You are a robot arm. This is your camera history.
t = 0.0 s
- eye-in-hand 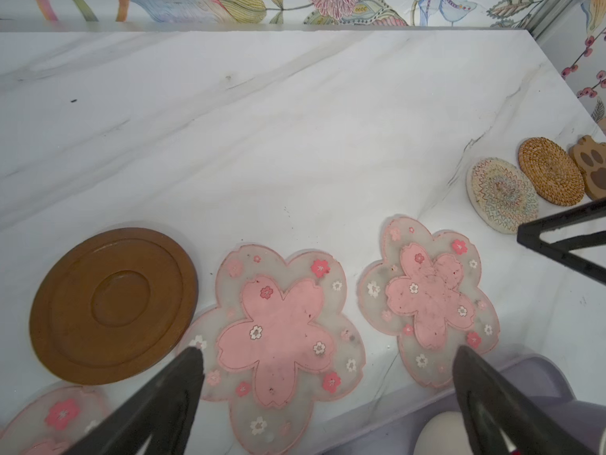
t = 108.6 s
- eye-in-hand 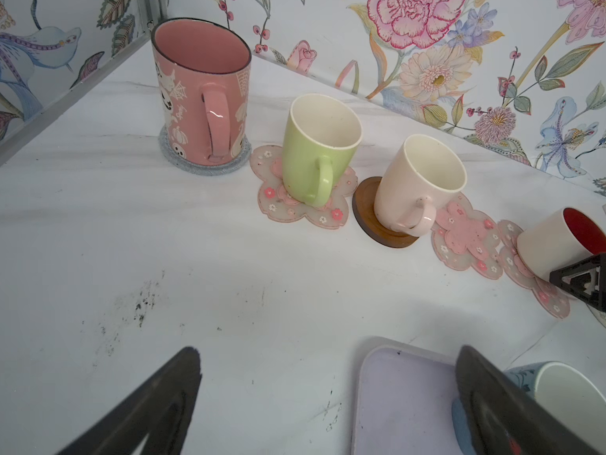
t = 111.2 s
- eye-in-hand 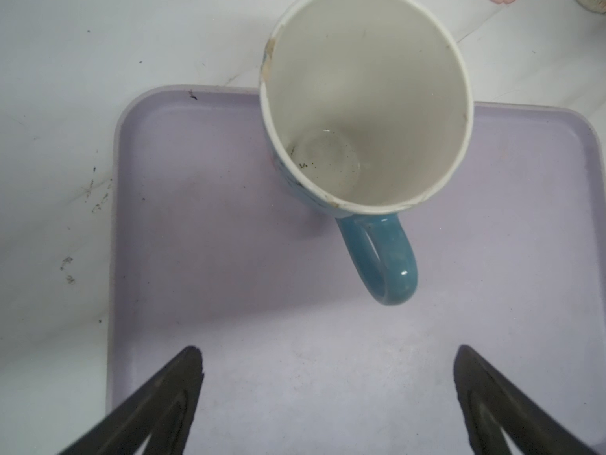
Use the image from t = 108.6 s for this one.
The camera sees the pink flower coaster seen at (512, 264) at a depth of 16.3 inches.
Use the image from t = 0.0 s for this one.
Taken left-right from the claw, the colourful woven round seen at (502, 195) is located 9.1 inches right.
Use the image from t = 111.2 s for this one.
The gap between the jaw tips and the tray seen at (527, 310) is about 8.2 inches.
